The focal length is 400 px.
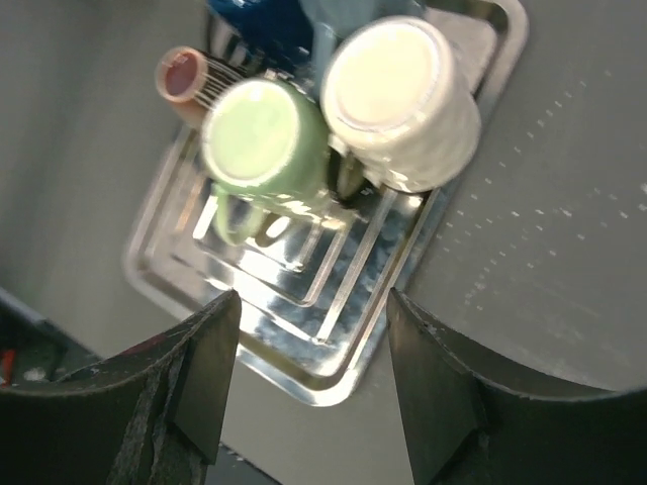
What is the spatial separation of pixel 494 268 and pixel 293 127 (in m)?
0.172

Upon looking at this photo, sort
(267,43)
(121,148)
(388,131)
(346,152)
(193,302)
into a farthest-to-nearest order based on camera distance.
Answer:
(121,148)
(193,302)
(267,43)
(346,152)
(388,131)

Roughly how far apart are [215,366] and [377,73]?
19.3cm

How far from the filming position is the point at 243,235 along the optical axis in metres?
0.329

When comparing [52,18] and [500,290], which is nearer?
[500,290]

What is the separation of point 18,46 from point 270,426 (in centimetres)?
54.9

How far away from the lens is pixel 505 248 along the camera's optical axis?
0.284 metres

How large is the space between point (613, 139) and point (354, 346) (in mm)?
234

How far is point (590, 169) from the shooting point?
0.270 metres

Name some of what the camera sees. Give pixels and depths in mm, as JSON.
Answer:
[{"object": "green mug", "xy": [265, 136], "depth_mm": 254}, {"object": "cream mug", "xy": [399, 86], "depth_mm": 225}, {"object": "metal tray", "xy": [334, 384], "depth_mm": 310}]

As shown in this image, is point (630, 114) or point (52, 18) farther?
point (52, 18)

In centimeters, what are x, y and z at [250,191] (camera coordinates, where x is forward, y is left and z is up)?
(26.0, 4.8, 3.6)

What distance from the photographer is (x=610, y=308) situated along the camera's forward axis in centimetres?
25.9

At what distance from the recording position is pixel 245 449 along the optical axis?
33.7 centimetres

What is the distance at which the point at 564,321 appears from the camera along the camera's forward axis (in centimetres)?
26.7

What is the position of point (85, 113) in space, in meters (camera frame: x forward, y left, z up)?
(0.440, 0.267, 0.148)

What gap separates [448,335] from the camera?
100 mm

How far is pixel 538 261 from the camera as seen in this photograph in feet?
0.904
